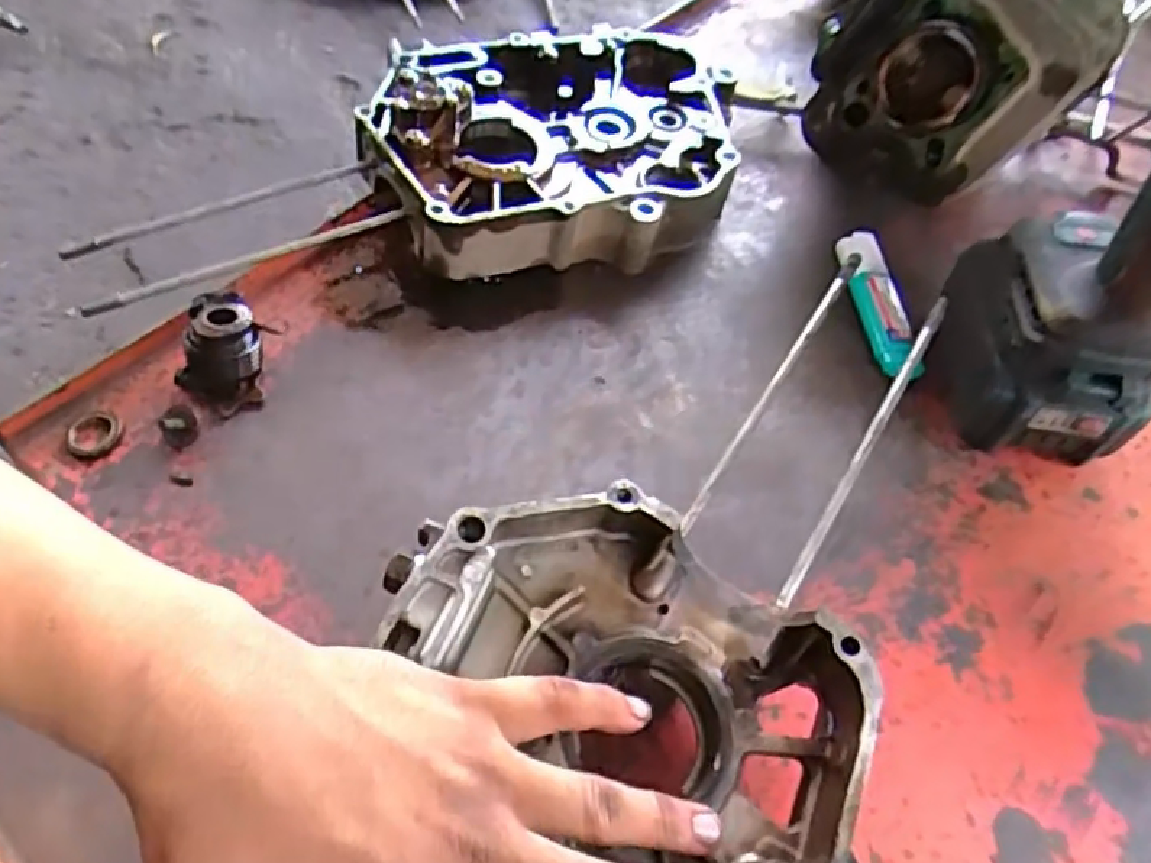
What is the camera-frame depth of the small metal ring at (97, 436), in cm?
42.3
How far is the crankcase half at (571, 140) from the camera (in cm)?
53.0
